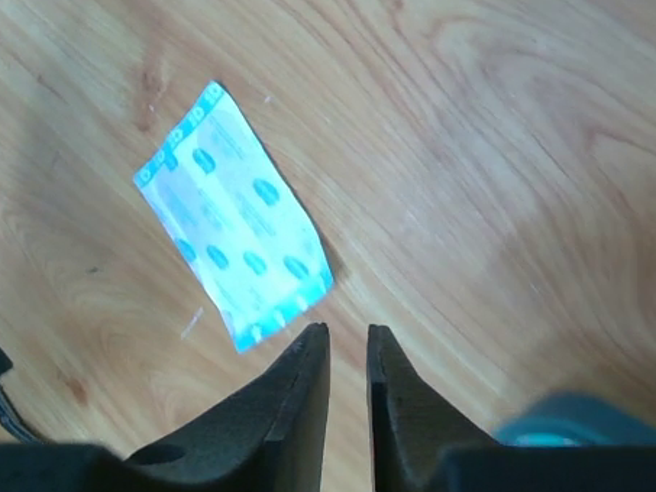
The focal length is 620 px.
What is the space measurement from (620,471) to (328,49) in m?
0.190

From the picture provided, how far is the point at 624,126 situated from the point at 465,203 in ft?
0.168

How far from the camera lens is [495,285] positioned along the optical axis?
19.3 cm

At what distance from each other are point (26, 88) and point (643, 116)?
26.3 centimetres

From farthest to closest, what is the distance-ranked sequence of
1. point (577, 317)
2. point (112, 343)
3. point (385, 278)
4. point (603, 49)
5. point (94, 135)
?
point (112, 343)
point (94, 135)
point (385, 278)
point (577, 317)
point (603, 49)

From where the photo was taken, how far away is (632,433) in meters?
0.173

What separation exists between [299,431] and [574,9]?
13.4cm

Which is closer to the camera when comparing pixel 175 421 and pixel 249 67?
pixel 249 67

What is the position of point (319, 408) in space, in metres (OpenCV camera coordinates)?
(-0.002, 0.032, 0.123)

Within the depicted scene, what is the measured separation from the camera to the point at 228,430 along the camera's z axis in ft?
0.272

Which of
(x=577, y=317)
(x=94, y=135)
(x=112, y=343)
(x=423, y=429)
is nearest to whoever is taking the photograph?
(x=423, y=429)

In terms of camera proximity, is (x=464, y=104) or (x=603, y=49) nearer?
(x=603, y=49)

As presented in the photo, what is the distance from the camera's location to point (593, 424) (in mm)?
176

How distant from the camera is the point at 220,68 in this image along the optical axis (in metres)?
0.231

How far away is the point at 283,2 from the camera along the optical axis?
21.1 cm

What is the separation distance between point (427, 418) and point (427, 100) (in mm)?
127

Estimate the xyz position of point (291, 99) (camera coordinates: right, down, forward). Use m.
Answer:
(-0.012, -0.051, 0.218)

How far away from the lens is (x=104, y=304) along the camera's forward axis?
306 mm

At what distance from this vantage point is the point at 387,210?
0.681 feet

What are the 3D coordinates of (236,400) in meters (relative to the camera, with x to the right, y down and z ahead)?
(-0.014, 0.024, 0.097)

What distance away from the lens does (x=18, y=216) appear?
12.84 inches

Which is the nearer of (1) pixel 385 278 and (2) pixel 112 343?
(1) pixel 385 278

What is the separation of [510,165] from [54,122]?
0.212 metres
